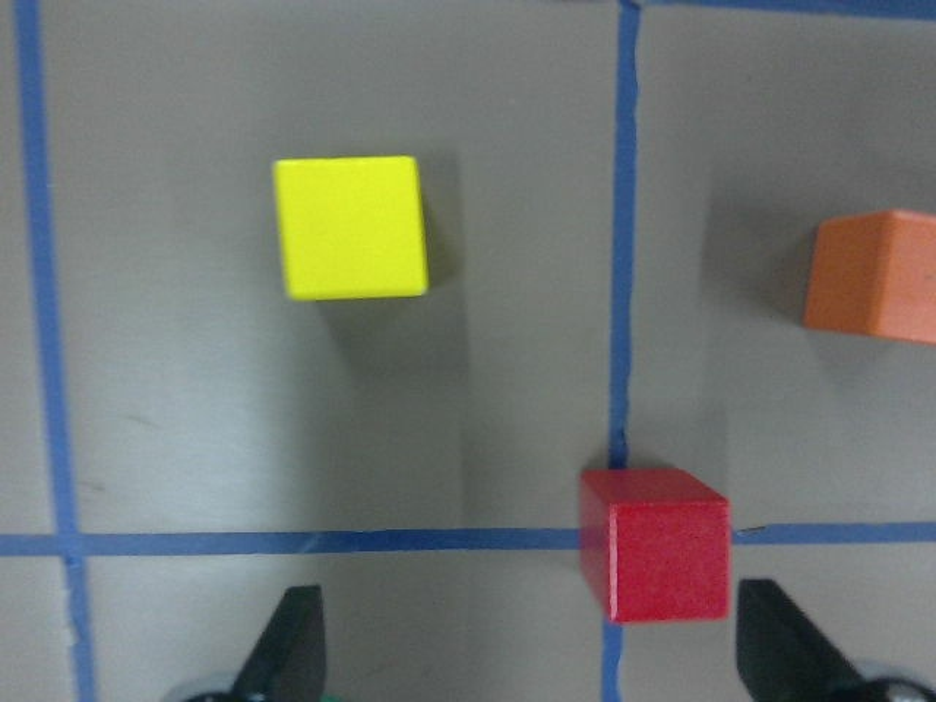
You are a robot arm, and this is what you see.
> can u tell if the yellow block at pixel 353,240 is left or right of gripper
left
> sideways offset the red block at pixel 654,525 vs gripper
(in cm)
right by 5.6 cm
> From the tips of the fingers, how far forward along the approach axis is the red block at pixel 654,525, in cm?
9.4 cm
> camera to the yellow block at pixel 353,240 distance pls
(in cm)
23.8 cm
